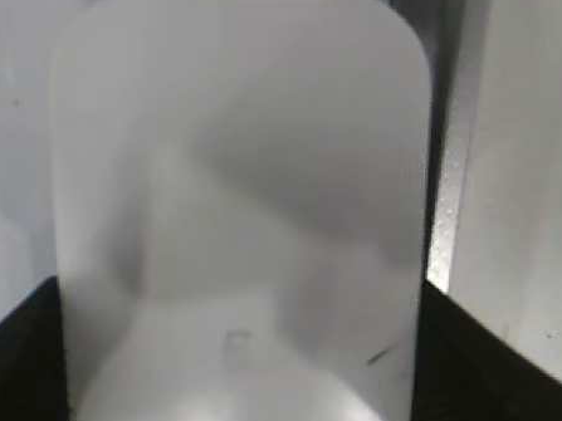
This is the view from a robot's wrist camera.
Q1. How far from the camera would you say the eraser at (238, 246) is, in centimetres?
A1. about 10.2 centimetres

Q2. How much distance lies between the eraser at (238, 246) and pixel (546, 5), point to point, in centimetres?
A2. about 7.7 centimetres

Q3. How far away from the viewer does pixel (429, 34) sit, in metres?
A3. about 0.120 metres

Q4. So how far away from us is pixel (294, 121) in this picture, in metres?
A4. about 0.098 metres

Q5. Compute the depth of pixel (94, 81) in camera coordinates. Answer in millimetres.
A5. about 96 millimetres

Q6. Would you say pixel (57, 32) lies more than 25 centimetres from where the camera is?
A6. nope

